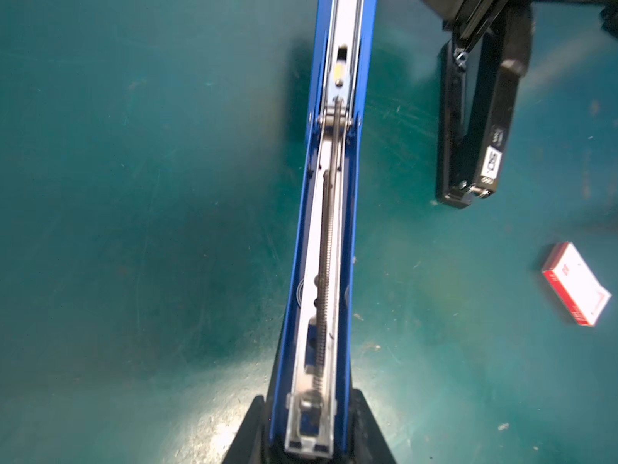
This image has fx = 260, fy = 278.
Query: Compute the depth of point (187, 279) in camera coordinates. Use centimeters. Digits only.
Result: 15.4
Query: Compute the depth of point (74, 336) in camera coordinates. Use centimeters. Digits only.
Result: 13.3
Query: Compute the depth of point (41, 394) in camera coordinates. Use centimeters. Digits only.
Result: 12.5
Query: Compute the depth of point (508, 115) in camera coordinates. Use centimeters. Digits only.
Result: 19.9
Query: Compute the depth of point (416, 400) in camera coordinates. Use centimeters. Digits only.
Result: 19.1
